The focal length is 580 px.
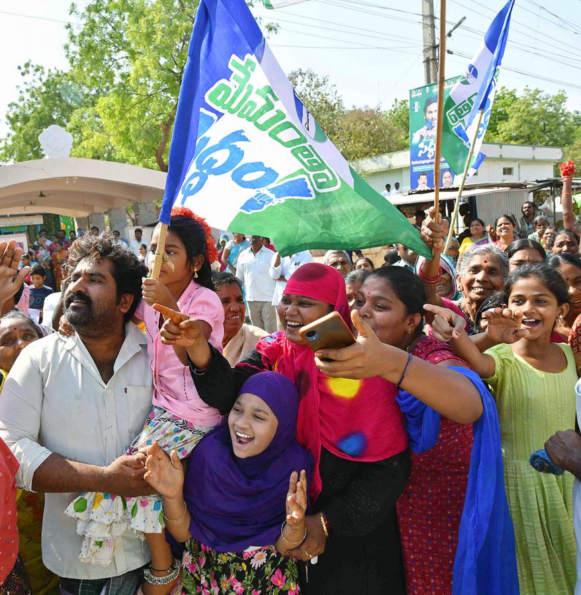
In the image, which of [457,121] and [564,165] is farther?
[564,165]

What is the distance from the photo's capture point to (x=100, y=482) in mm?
2107

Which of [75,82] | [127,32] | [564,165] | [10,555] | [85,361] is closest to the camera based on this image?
[10,555]

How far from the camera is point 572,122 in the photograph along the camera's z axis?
51375 mm

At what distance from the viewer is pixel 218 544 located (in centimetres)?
217

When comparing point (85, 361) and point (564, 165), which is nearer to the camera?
point (85, 361)

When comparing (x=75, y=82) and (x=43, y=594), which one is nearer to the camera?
(x=43, y=594)

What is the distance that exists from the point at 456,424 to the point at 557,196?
19.6 meters

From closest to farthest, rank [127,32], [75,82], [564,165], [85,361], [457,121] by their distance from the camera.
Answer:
[85,361] → [457,121] → [564,165] → [127,32] → [75,82]

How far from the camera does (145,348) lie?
2.46 meters

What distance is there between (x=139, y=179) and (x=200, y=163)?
13.9m

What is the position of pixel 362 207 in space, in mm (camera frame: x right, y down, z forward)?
(325, -402, 2582)

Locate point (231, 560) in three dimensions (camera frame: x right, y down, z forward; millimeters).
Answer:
(-225, 999, 2188)

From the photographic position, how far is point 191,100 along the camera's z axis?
2.34m

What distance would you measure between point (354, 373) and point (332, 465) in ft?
2.38

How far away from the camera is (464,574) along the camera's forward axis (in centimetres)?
204

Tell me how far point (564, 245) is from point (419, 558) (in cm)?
425

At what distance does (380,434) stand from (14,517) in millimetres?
1333

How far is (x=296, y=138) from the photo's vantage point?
8.32 feet

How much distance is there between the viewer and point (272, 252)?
27.7 feet

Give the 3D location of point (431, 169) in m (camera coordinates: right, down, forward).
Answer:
(4.08, -3.71, 16.70)

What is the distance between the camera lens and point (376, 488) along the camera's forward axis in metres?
2.13

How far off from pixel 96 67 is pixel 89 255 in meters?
24.1
